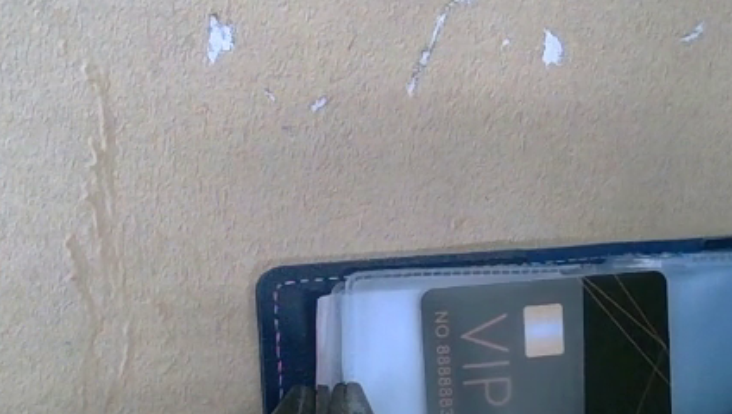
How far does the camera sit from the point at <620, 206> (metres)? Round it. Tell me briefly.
About 0.17 meters from the camera.
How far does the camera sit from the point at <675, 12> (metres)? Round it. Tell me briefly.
About 0.17 meters from the camera.
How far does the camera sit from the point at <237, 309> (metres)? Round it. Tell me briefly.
About 0.15 meters from the camera.
